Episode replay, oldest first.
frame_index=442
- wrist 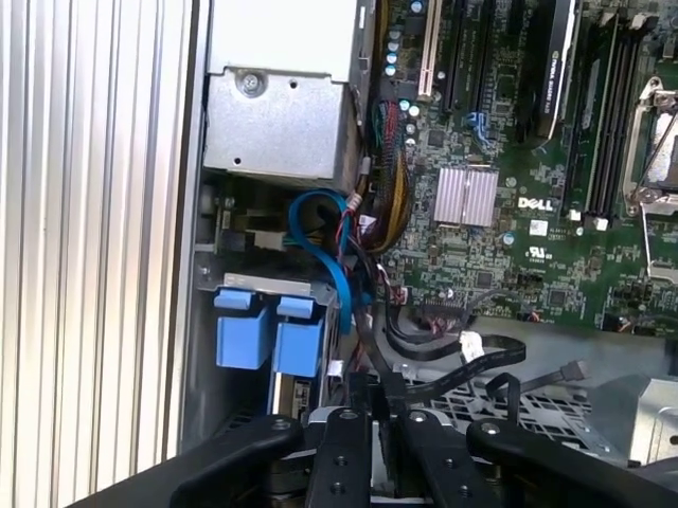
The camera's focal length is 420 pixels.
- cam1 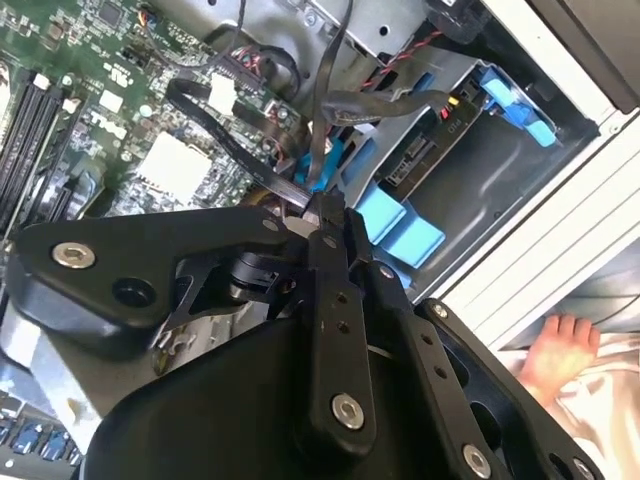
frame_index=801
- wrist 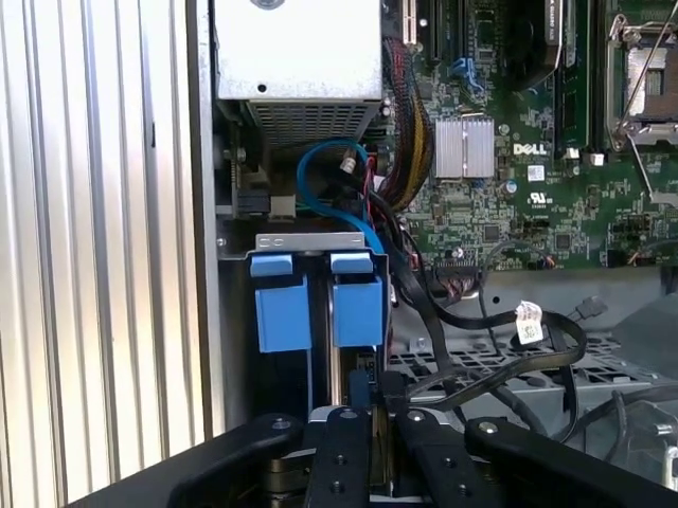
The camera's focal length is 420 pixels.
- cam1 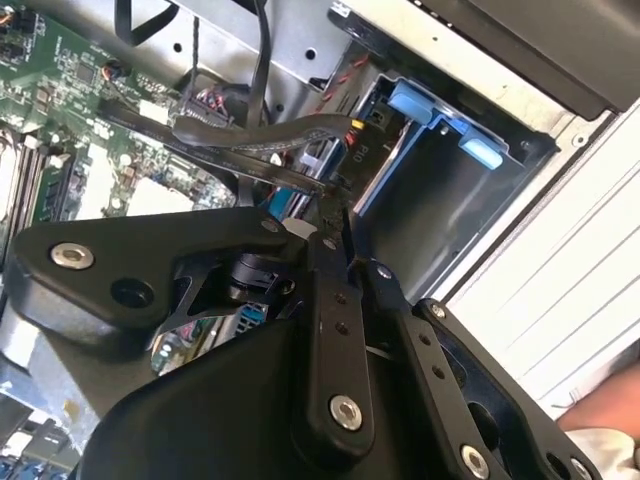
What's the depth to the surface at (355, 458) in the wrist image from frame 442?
9.1 centimeters
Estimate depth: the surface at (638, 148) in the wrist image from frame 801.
32.0 centimeters
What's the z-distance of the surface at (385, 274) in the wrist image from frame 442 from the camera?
33.4 centimeters
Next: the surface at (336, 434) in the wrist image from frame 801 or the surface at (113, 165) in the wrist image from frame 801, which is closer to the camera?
the surface at (336, 434) in the wrist image from frame 801
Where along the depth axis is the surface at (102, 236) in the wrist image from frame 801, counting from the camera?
31.2 centimeters
